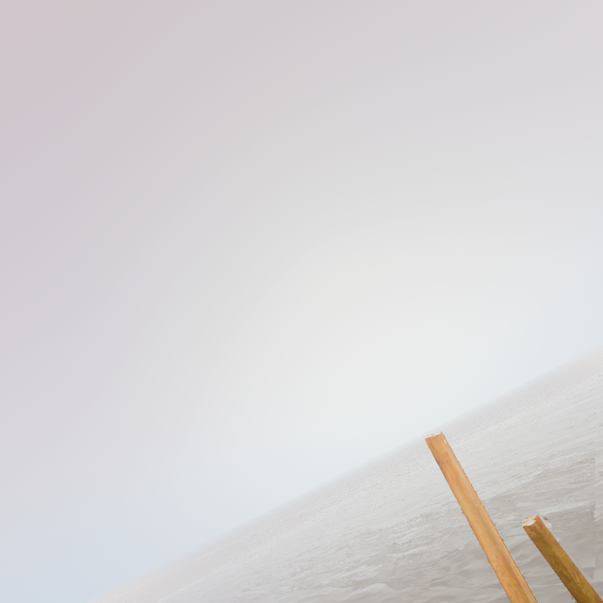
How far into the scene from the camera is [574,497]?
17.0 m

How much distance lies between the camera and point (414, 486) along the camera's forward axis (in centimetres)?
4756

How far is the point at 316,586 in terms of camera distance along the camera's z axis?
2362cm

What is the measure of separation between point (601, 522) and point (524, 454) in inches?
913

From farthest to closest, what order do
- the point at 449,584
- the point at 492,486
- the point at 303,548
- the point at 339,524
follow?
the point at 339,524
the point at 303,548
the point at 492,486
the point at 449,584

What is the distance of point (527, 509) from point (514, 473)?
10.8m

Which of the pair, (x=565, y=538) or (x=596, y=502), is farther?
(x=596, y=502)

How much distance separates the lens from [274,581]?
104 feet

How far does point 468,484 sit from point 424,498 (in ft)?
122

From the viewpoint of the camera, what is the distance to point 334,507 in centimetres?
7706

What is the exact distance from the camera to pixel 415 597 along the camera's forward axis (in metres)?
14.7

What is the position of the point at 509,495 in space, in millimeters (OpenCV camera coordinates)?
(15504, 14449, 22500)

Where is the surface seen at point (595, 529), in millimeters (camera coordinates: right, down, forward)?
(12726, 9835, 13031)

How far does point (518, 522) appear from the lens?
56.7 ft

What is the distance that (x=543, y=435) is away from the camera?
37.4 meters

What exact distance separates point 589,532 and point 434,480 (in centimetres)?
3508

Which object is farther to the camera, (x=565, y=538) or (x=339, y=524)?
(x=339, y=524)

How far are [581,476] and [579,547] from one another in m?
9.71

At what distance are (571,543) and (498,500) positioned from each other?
36.0 feet

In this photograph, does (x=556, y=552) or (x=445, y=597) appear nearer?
(x=556, y=552)

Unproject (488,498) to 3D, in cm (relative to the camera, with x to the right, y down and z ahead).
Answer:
(1488, 1570, 2398)

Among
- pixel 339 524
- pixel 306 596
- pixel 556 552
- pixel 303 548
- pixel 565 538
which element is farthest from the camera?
pixel 339 524

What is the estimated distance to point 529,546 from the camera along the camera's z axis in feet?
46.6
